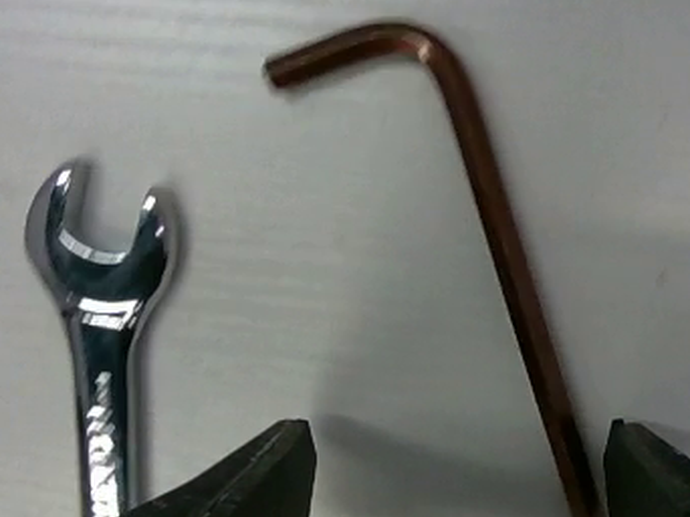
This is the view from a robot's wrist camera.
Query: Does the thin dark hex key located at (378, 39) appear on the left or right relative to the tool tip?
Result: Left, judging by the image.
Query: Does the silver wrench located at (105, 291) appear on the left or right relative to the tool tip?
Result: Left, judging by the image.
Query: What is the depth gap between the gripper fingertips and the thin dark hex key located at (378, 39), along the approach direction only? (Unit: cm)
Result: 4.7cm more.
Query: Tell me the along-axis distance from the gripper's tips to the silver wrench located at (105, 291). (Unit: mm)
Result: Roughly 22mm ahead of the tips.
